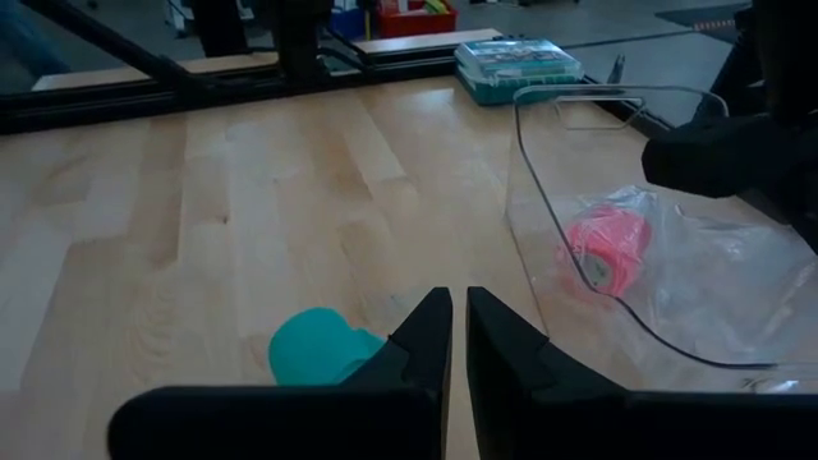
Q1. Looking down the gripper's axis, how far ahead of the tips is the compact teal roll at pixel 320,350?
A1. 9 cm

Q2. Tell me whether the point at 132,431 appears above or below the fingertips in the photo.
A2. Below

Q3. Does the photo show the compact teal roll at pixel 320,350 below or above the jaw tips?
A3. Below

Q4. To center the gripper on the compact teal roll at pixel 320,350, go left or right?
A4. Left

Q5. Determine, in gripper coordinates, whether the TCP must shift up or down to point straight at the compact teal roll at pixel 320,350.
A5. Down

